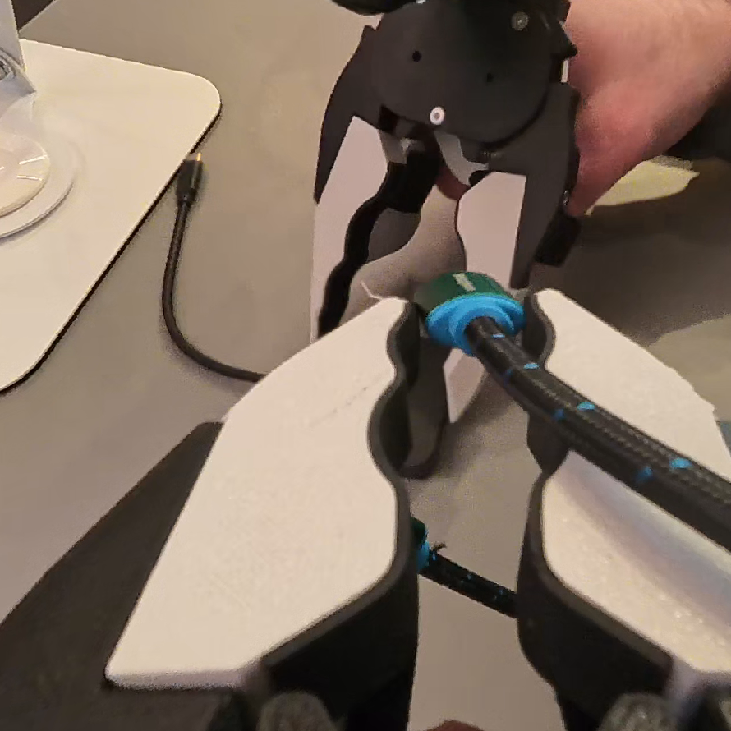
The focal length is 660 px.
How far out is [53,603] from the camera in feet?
0.248

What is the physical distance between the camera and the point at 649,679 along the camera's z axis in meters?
0.060

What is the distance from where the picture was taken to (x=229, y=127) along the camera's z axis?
0.395 m

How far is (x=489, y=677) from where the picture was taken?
0.762 feet

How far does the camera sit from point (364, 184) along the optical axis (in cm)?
26.5

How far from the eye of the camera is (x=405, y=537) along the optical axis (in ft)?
0.254

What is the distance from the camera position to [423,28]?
0.236 metres

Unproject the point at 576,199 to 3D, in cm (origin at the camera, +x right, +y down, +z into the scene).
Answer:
(9.1, -7.0, 26.4)

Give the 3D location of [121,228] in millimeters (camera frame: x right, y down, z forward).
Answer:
(-116, -70, 357)

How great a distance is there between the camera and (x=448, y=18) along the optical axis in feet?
0.754

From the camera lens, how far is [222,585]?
0.075 meters

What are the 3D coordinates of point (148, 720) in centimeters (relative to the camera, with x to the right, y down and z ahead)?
(-1.8, 3.1, 6.3)
